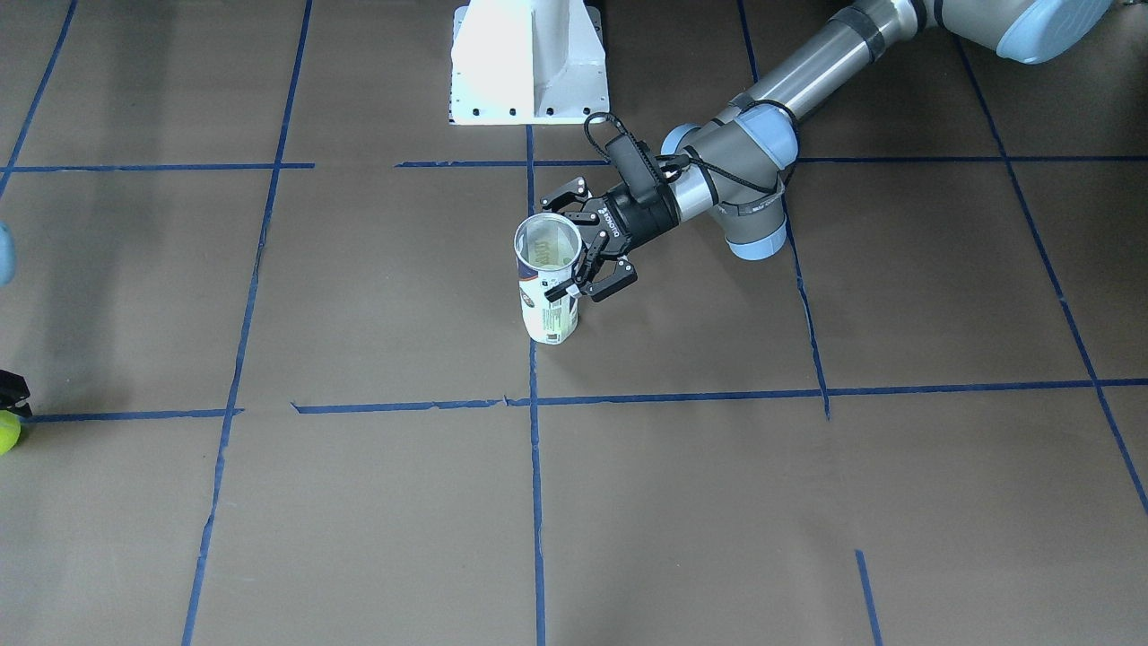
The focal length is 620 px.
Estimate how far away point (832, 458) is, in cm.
81.8
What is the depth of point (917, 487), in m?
0.812
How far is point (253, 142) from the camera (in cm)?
98.5
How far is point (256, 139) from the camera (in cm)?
99.0
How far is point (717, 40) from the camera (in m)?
1.127
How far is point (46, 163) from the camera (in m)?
0.950
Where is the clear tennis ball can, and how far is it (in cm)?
(548, 246), 76.2 cm
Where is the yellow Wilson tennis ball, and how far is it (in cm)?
(543, 250), 76.5 cm
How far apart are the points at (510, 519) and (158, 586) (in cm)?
41.4
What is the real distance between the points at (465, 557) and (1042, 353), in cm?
85.7
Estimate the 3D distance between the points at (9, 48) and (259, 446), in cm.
85.5
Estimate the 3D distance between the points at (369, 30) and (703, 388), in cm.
85.4
